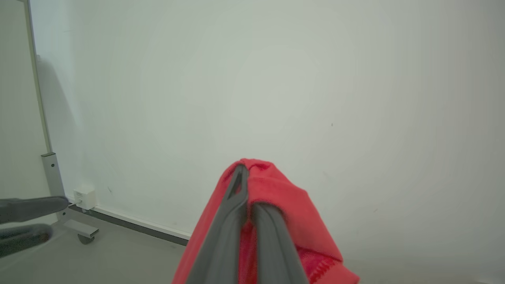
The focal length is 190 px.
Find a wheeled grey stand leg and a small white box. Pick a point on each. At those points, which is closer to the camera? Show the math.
Wheeled grey stand leg: at (78, 231), depth ≈ 76.3 cm
Small white box: at (84, 197), depth ≈ 86.7 cm
Compare the depths: 76.3 < 86.7
Closer to the camera: wheeled grey stand leg
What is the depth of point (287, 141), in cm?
60.1
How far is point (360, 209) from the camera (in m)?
0.599
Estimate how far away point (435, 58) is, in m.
0.445
